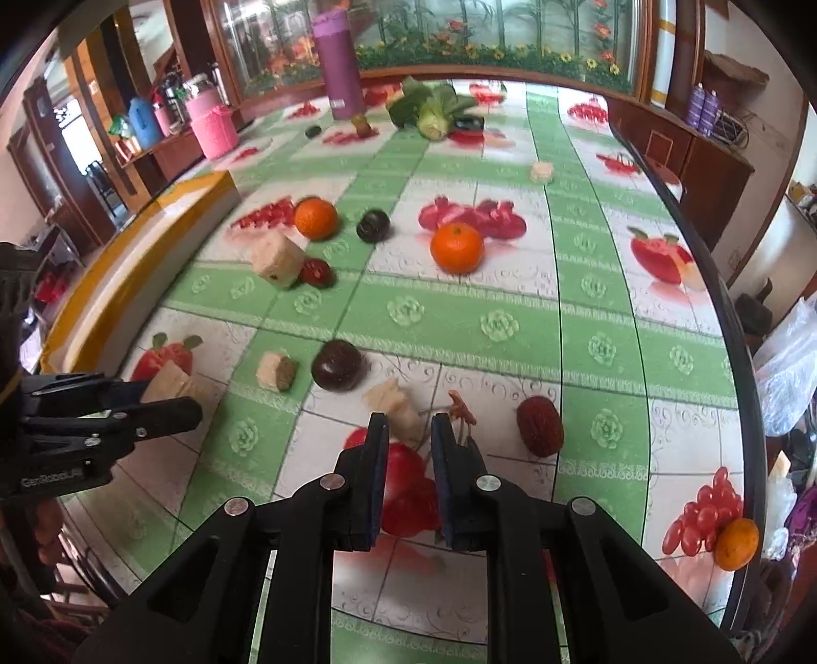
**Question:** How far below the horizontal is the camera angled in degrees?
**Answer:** 55

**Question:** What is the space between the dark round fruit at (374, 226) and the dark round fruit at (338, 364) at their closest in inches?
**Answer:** 3.8

